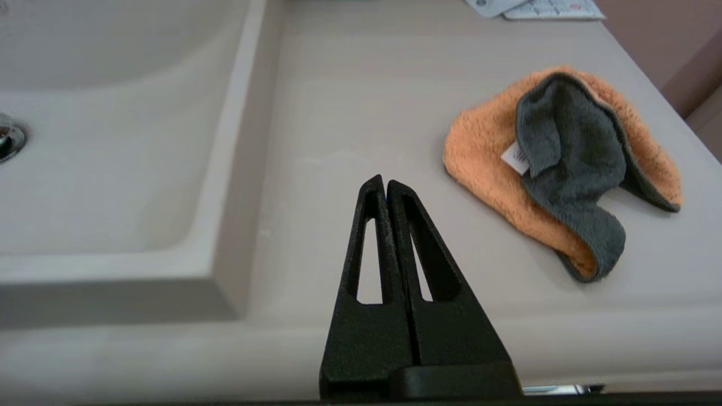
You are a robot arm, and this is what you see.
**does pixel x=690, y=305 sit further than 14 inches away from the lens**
no

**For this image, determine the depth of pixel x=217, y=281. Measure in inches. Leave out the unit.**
7.1

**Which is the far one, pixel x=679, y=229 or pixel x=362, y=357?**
pixel x=679, y=229

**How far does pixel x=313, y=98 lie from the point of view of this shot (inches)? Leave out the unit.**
13.4

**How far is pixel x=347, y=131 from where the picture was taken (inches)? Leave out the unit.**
12.4

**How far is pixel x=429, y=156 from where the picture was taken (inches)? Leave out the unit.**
11.7

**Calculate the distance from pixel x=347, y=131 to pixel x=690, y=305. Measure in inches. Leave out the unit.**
10.6

